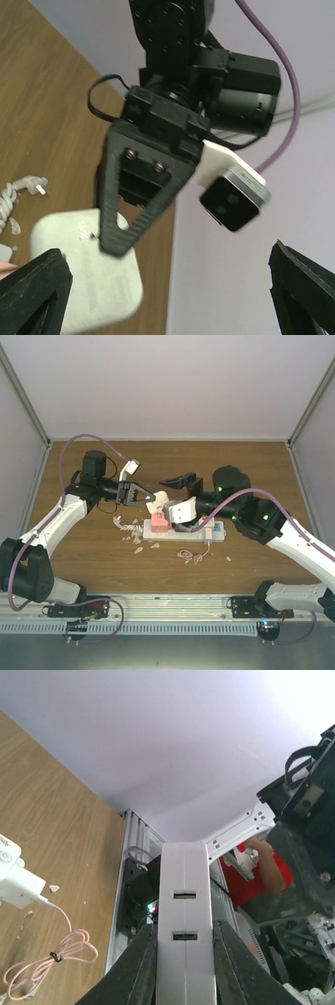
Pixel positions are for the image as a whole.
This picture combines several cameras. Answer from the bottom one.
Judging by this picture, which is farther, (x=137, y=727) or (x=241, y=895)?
(x=241, y=895)

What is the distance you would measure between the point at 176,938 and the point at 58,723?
699mm

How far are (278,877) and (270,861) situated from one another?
0.436ft

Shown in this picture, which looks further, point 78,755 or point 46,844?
point 78,755

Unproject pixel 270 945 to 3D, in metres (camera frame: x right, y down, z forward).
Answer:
(1.168, 1.216, 2.993)

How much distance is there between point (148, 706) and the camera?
2.122 feet

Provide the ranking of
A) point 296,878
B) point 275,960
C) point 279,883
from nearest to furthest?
1. point 296,878
2. point 279,883
3. point 275,960

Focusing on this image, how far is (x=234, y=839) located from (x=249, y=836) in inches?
1.14

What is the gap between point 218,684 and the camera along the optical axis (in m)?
0.622

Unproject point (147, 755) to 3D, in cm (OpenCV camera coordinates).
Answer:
(-5.1, -21.3, 71.8)

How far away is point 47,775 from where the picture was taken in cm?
58.9

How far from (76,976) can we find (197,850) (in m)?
0.367

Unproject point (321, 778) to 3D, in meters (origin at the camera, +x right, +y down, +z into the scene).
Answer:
(0.097, -0.037, 0.166)

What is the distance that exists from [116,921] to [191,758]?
0.452m

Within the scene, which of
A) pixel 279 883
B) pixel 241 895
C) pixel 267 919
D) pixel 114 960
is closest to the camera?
pixel 114 960

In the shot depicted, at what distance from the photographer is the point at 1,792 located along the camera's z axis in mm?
463

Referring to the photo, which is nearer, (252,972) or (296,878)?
(252,972)

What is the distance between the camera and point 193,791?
0.788m

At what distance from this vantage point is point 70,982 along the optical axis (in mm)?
370

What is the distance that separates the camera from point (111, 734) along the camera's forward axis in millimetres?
681

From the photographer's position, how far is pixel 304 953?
9.979 feet

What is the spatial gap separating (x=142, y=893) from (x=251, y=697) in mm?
517

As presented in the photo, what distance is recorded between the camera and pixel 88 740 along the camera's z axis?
686 mm
